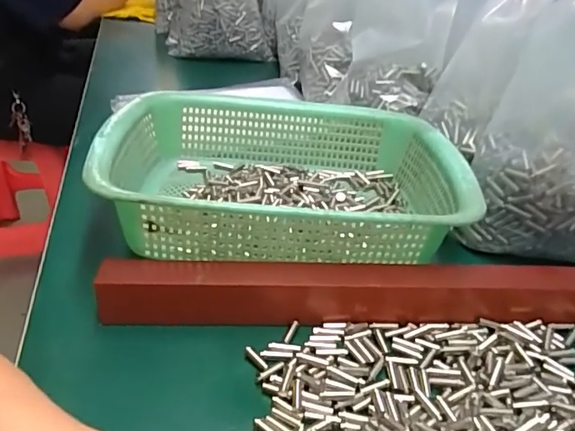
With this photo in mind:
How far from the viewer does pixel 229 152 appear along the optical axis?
53.4 centimetres

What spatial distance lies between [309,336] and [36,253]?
132.4 cm

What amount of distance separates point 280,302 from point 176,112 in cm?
25.8

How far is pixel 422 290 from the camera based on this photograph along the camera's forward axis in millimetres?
346

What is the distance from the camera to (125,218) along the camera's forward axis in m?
0.349

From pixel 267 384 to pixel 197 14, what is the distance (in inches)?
27.56

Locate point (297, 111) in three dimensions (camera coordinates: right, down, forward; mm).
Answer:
(10, -108, 519)

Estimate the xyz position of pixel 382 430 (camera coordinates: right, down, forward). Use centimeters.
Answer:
(5.3, 11.9, 27.5)

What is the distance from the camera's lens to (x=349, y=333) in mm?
346

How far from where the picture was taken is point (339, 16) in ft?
2.224

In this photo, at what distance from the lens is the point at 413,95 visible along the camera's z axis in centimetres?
56.8

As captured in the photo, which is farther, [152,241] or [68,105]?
[68,105]

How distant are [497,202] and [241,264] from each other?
0.219 meters

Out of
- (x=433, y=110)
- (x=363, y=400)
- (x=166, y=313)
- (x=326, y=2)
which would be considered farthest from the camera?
(x=326, y=2)

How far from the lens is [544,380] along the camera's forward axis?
12.58 inches

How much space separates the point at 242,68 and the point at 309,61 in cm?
22.9

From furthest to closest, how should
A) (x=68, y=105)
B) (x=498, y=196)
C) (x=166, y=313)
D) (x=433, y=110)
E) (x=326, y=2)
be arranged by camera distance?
1. (x=68, y=105)
2. (x=326, y=2)
3. (x=433, y=110)
4. (x=498, y=196)
5. (x=166, y=313)

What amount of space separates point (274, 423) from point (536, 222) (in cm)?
26.3

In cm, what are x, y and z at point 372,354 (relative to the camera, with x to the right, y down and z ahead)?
(5.7, 9.3, 33.4)

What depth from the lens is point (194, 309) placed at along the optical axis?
0.341 metres

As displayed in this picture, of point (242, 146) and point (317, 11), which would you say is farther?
point (317, 11)

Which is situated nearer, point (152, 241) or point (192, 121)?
point (152, 241)

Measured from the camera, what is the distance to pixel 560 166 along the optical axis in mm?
397
